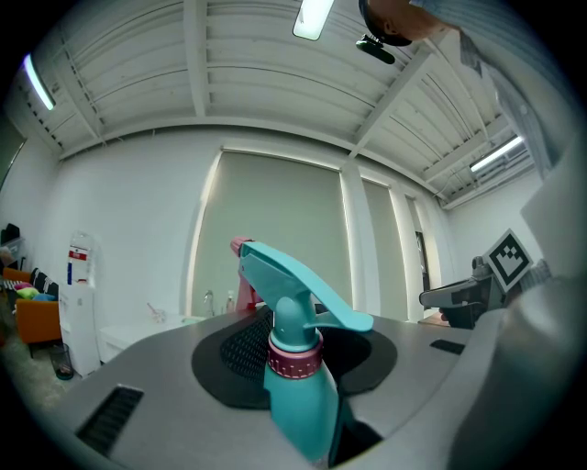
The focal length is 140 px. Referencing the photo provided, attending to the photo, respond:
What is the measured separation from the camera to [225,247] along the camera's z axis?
115.2 cm

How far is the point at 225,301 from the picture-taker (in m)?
1.02

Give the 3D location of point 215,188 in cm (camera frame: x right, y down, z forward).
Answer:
(-81.9, -49.2, 128.3)

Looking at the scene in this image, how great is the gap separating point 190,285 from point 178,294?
16.3 centimetres

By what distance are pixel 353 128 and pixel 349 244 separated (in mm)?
1507

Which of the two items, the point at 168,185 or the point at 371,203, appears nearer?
the point at 168,185

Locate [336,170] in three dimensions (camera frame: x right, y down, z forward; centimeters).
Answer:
(58.6, -91.6, 177.7)

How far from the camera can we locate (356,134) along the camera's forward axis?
1.50 metres

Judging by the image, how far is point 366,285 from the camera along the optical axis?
123.3cm

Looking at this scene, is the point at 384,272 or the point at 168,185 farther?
the point at 384,272

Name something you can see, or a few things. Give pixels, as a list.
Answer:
- teal spray bottle (298,386)

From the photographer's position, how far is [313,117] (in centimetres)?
136.6

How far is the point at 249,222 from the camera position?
127.9 cm

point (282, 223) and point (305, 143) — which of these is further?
point (305, 143)

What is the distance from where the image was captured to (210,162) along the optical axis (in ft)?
3.83

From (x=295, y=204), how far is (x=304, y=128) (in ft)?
3.02

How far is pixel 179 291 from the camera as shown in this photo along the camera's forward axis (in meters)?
0.80

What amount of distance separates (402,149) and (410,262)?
1753 millimetres
